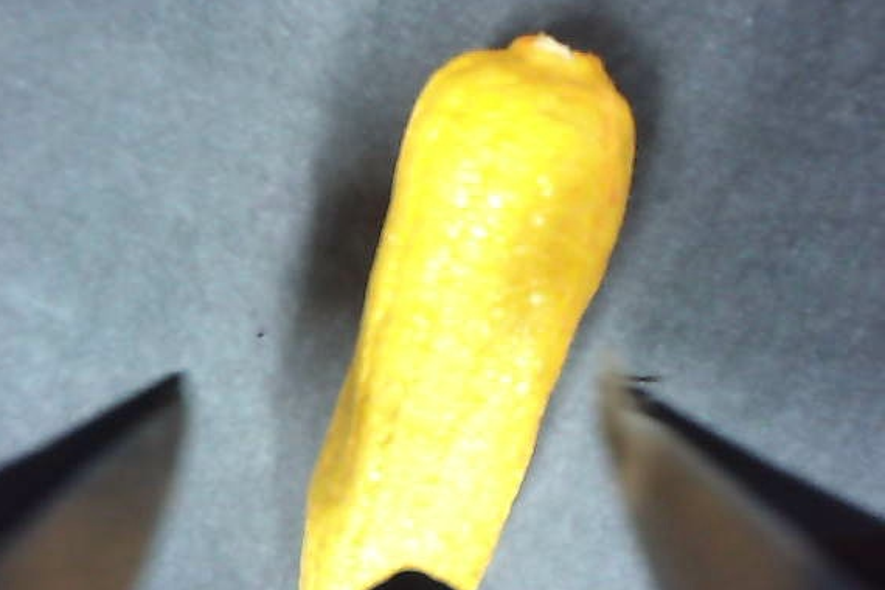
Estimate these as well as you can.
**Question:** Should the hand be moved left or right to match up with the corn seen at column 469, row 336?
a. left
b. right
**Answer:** b

